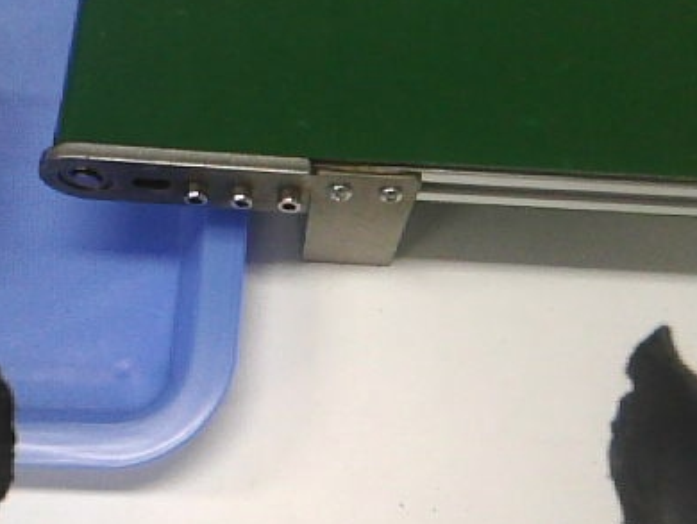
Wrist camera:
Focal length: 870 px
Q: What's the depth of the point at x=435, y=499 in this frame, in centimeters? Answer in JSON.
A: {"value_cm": 30.1}
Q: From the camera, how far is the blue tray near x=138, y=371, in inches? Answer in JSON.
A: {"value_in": 12.0}
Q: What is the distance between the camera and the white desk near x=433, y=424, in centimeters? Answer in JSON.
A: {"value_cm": 31.0}
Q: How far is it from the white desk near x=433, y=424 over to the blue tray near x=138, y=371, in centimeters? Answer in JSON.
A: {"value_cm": 10.4}
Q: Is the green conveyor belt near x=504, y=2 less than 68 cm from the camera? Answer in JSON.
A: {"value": true}
